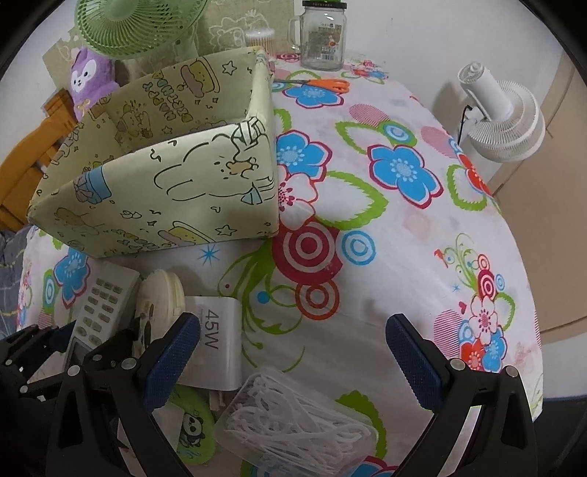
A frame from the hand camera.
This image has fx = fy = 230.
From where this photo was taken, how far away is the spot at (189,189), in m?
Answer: 0.106 m.
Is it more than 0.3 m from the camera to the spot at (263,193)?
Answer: No.
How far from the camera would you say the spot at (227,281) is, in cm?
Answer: 15.4 cm.
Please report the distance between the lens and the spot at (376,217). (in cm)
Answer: 17.2 cm.
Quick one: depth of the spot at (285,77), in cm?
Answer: 28.4 cm.
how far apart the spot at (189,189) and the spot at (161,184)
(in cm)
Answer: 1.5 cm.
